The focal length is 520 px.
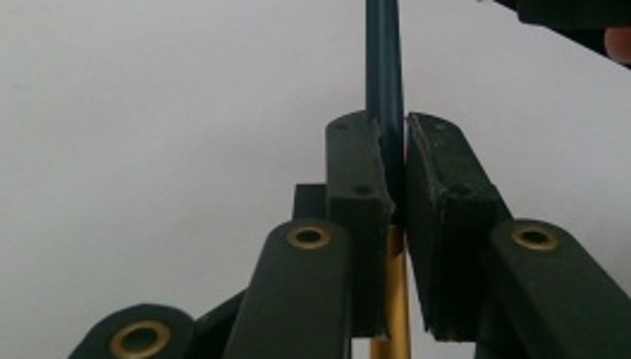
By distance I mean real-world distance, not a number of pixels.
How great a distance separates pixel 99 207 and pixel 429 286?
18.3 cm

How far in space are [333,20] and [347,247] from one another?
1.143 feet

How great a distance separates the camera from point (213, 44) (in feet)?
1.10

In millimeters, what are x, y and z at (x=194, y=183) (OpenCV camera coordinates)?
(-57, 1, 248)

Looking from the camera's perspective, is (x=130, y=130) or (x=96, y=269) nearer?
(x=96, y=269)

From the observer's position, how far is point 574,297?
2.36 inches

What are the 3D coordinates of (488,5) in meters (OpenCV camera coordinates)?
(0.164, -0.164, 0.474)

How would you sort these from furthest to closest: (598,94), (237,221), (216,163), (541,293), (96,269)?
(598,94) > (216,163) > (237,221) > (96,269) > (541,293)

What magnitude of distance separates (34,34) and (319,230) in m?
0.30

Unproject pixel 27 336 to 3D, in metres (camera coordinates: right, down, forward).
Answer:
(-0.098, 0.054, 0.183)

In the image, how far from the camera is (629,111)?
1.271ft

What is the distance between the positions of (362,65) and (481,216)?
29.0 centimetres

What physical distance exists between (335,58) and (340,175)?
0.933 ft

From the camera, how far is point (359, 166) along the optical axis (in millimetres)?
86

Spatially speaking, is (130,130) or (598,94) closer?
(130,130)

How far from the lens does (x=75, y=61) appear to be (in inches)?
11.57

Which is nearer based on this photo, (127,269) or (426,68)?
(127,269)

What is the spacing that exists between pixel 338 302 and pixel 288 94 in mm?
262

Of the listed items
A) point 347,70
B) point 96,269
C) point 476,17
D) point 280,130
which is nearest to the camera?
point 96,269

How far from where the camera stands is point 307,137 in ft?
0.95

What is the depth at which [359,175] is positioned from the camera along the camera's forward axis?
0.08 m

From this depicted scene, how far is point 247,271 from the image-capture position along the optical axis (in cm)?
22.0

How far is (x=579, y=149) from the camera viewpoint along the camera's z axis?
339 mm
